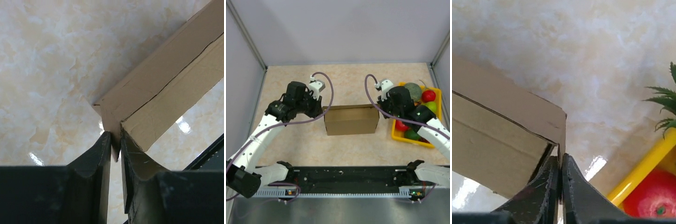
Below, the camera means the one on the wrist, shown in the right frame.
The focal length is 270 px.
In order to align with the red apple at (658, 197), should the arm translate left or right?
In this image, the red apple at (658, 197) sits on the gripper's right.
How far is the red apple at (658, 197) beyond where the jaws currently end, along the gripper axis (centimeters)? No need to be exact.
Ignoring sideways offset, the red apple at (658, 197) is ahead of the fingertips along the gripper's pointing direction by 5 centimeters.
